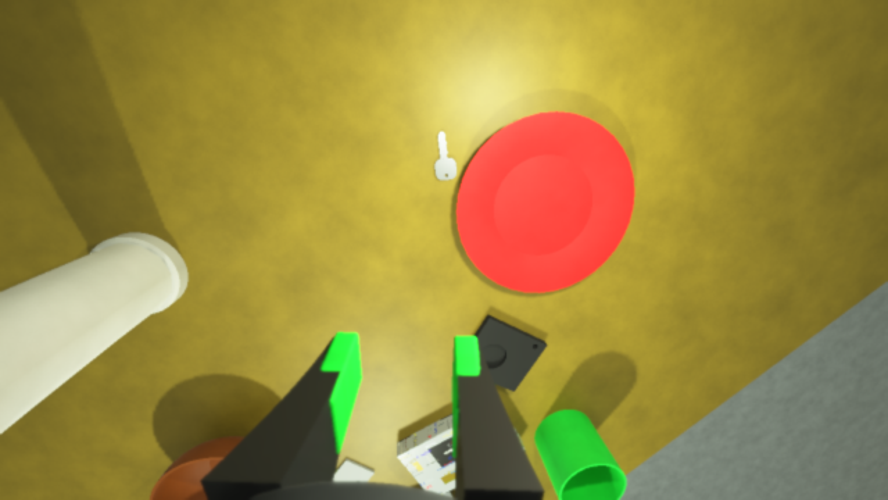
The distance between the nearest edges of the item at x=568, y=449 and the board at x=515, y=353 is 8.1 cm.
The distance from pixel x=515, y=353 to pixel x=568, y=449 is 14.4 cm.
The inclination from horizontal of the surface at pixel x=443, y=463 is 0°.
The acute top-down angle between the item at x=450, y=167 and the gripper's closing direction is 82°.
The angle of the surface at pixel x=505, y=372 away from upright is 89°.
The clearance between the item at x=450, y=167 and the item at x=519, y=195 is 1.4 cm.
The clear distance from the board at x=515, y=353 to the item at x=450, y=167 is 18.1 cm.
